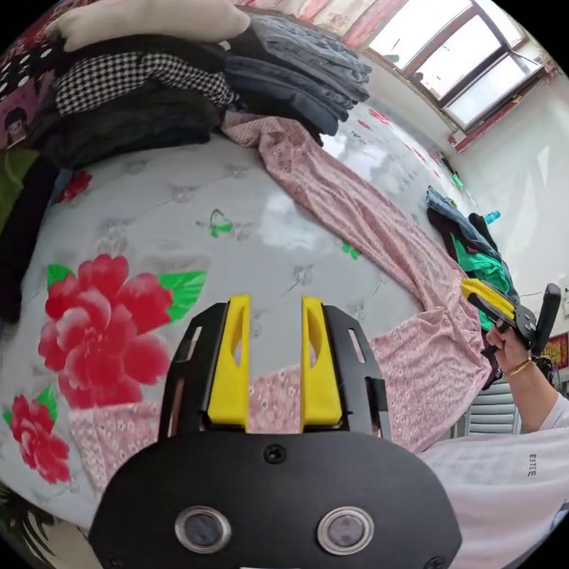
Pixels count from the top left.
camera range to the spot at pixel x=157, y=224	243 mm
the spot at pixel x=137, y=274 depth	211 mm
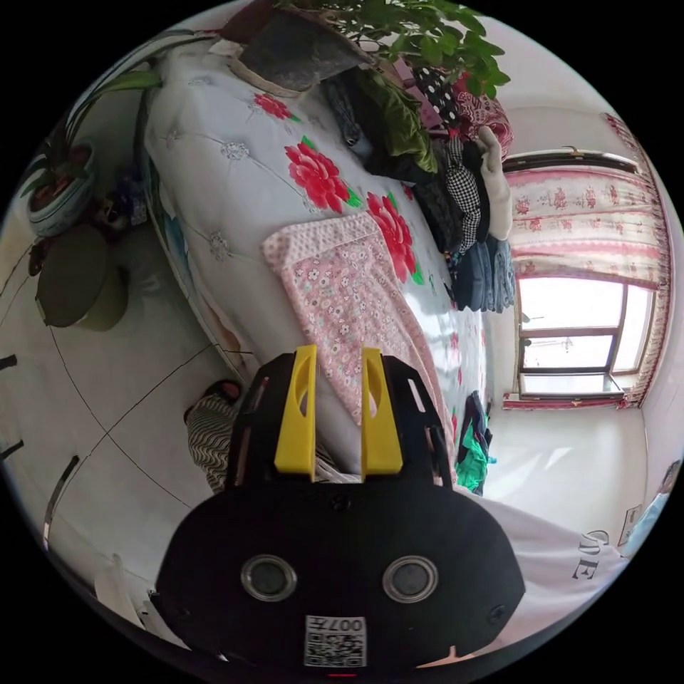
camera range to the spot at pixel x=405, y=214	425 mm
the spot at pixel x=506, y=402 depth	1926 mm
